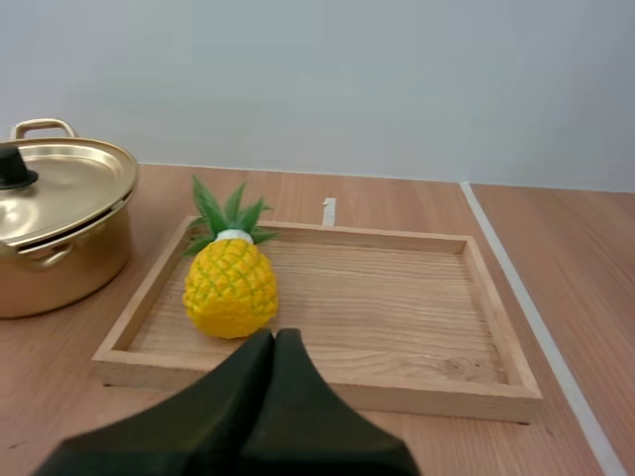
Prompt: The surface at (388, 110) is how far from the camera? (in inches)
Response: It's 16.9 inches away.

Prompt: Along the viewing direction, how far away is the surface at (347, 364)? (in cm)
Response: I'd say 24.6 centimetres.

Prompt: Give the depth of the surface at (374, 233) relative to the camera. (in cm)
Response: 34.1 centimetres, roughly.

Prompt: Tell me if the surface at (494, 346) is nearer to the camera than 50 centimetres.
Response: yep

